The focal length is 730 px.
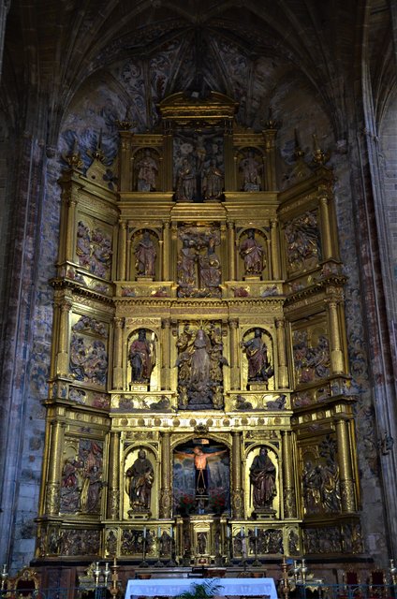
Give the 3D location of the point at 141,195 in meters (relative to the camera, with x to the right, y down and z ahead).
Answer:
(-1.74, -3.20, 22.25)

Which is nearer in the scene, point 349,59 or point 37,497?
point 37,497

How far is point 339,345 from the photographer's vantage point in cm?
1902

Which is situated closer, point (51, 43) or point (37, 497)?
point (37, 497)

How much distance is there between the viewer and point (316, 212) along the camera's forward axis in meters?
21.0

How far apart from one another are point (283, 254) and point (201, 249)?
2501 mm

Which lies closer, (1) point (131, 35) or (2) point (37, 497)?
(2) point (37, 497)

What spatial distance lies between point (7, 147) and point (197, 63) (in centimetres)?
722

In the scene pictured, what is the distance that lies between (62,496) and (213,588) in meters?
7.74

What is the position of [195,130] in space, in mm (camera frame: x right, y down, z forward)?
(-107, -5517, 23688)

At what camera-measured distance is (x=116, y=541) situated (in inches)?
731

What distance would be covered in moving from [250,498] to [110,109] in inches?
509

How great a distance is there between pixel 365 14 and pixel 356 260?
675cm

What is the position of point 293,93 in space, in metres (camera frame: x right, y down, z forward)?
(3.05, -6.62, 23.28)

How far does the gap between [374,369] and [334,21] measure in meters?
10.1

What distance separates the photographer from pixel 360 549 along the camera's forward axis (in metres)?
16.9

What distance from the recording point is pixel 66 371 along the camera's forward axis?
62.3 feet

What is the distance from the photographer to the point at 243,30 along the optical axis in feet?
75.4

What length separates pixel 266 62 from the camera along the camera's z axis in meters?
23.6

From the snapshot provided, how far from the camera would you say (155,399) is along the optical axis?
66.1 ft

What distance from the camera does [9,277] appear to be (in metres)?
18.7
